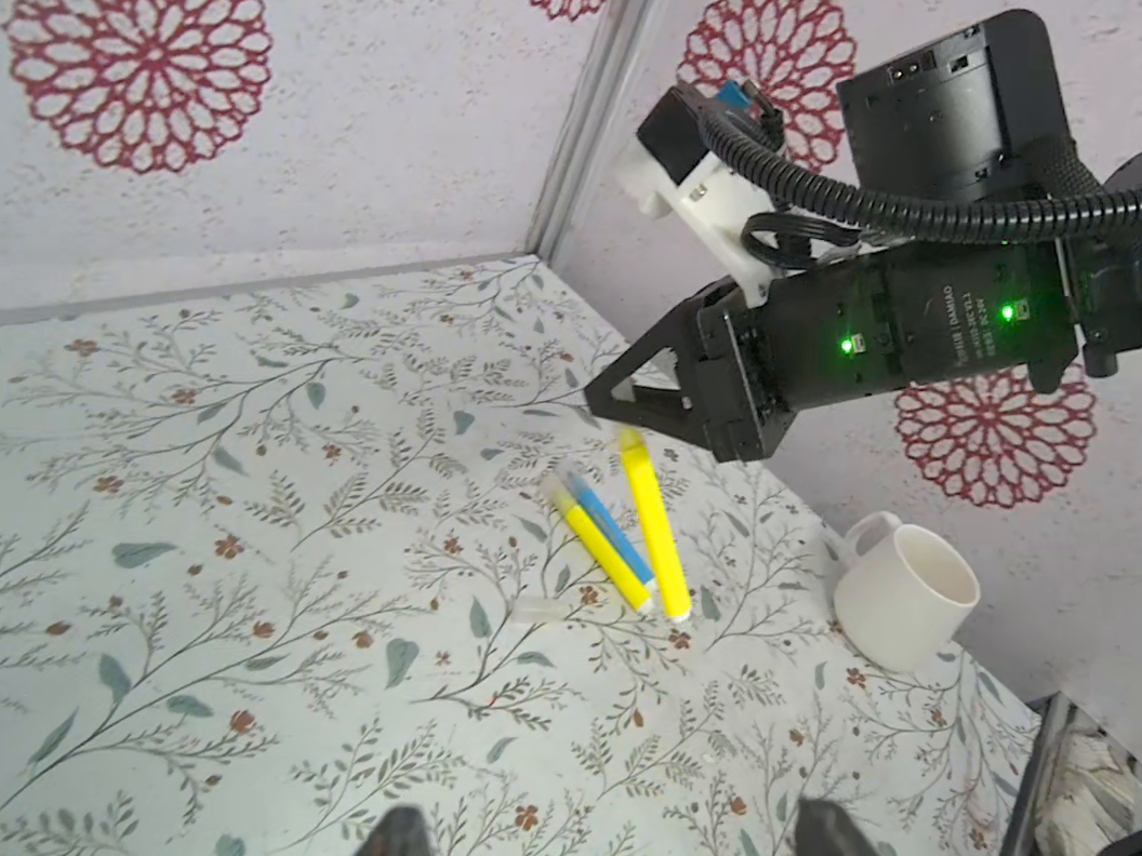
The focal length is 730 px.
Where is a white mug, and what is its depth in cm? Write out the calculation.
Location: (901, 594)
Opposite edges: (842, 535), (948, 641)
Apparent size = √((948 - 842)² + (641 - 535)²) = 150 px
Physical size ≈ 13.2 cm
Distance from the camera = focal length × physical size / apparent size = 730 × 13.2 / 150 = 64.2 cm
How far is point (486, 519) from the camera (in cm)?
54.3
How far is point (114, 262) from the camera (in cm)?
56.7
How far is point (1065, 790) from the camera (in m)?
0.563
